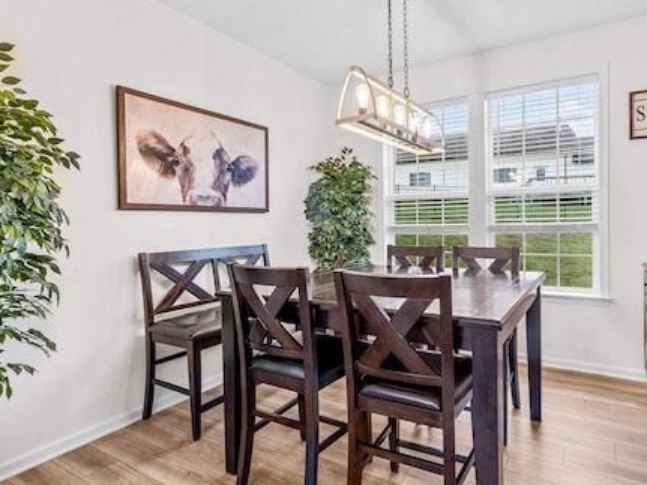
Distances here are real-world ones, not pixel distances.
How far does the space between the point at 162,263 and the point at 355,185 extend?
1851 millimetres

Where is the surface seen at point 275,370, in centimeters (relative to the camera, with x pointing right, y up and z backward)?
(-21, -57, -194)

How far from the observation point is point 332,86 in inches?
184

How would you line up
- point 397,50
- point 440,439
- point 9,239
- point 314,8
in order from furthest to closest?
point 397,50 → point 314,8 → point 440,439 → point 9,239

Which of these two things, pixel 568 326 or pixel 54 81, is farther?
pixel 568 326

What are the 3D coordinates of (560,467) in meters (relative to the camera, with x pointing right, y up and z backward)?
(1.19, -1.13, -2.01)

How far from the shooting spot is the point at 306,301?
5.75ft

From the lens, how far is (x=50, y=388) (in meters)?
2.52

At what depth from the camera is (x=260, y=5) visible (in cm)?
309

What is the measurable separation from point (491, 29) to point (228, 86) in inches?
82.2

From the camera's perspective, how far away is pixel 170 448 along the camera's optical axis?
2.49 metres

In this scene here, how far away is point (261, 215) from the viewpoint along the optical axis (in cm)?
390

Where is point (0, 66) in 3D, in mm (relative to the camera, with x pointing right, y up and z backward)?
(-1228, 670, -1855)

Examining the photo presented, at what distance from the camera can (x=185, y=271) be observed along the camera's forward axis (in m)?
3.20

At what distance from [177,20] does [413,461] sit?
316 cm

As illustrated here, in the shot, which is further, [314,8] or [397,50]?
[397,50]

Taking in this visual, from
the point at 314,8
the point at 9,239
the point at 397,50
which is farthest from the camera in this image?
the point at 397,50

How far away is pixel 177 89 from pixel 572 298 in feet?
11.1

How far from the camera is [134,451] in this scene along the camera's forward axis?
2.49m

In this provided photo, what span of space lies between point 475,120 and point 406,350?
9.50 feet

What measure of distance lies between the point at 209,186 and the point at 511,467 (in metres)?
2.71

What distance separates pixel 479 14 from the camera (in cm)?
310

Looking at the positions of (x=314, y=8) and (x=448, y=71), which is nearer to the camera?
(x=314, y=8)
